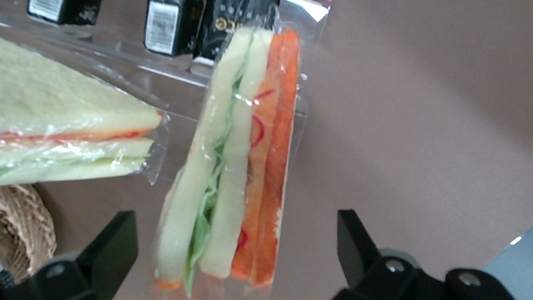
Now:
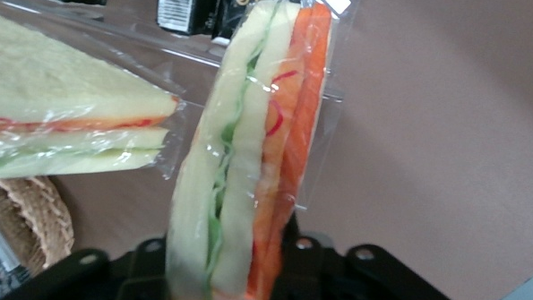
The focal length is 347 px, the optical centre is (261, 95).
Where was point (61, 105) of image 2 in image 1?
[61, 120]
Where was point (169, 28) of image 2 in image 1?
[155, 50]
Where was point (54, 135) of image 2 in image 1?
[53, 146]
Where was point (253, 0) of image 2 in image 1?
[230, 25]
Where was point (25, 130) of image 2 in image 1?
[29, 142]
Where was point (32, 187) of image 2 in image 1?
[17, 194]
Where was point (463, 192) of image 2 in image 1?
[420, 194]
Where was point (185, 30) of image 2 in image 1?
[170, 52]
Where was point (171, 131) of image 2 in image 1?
[156, 141]
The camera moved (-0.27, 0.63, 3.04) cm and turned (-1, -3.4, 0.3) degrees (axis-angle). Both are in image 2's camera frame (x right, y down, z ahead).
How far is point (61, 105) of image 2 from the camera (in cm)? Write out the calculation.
Same point in image 1: (61, 120)
Lens distortion: small
With the camera's turn undone = (61, 120) rotated by (1, 3.4, -0.3) degrees = (88, 114)
Disparity in x = 88 - 61 = 27 px
Pixels from centre = 88 - 261 = -173 px
Depth = (focal length × move right - pixels from centre × move ahead) / disparity = (347 × (-0.27) - (-173) × 3.04) / 27 = (-93.69 - (-525.92)) / 27 = 432.23 / 27 = 16.0 cm
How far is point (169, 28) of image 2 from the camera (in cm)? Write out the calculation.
Same point in image 1: (155, 50)
Lens distortion: small
With the camera's turn undone = (155, 50) rotated by (1, 3.4, -0.3) degrees = (177, 45)
Disparity in y = 45 - 28 = 17 px
Pixels from centre = 45 - 95 = -50 px
Depth = (focal length × move down - pixels from centre × move ahead) / disparity = (347 × 0.63 - (-50) × 3.04) / 17 = (218.61 - (-152)) / 17 = 370.61 / 17 = 21.8 cm
